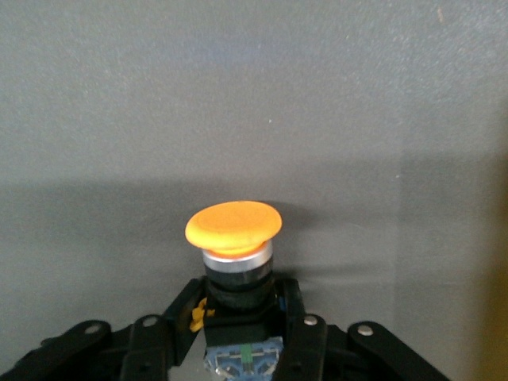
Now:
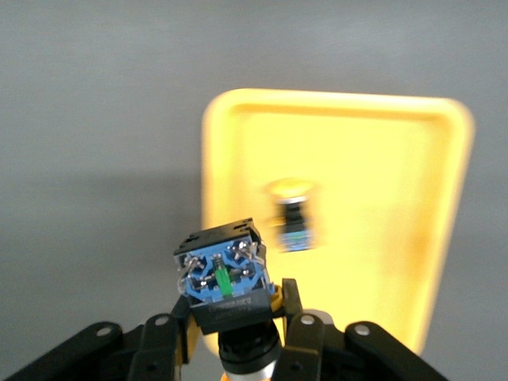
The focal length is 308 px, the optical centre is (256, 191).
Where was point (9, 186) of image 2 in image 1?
[32, 289]
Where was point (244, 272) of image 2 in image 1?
moved
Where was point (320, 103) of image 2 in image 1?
out of view
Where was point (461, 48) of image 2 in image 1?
out of view
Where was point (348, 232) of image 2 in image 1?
out of view
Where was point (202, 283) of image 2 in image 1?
moved
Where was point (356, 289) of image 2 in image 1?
out of view
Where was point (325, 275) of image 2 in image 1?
out of view
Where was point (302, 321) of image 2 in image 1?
on the gripper
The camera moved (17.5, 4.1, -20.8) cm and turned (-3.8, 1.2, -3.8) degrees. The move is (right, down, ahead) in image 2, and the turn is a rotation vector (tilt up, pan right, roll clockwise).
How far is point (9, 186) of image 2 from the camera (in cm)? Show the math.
In image 1: (32, 289)
Lens distortion: small
Without the rotation = (32, 289) rotated by (3.8, -1.2, 3.8) degrees = (21, 253)
Parallax in y = 253 - 186 = 67 px
Pixels from centre = 253 - 191 = 62 px
Depth = (focal length · move down - pixels from centre · move ahead) / parallax = (308 · 4.1 - 62 · (-20.8)) / 67 = (1262.8 - (-1289.6)) / 67 = 2552.4 / 67 = 38.1 cm
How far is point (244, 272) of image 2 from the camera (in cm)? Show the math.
In image 1: it moved, so can't triangulate
Depth ≈ 12.1 cm
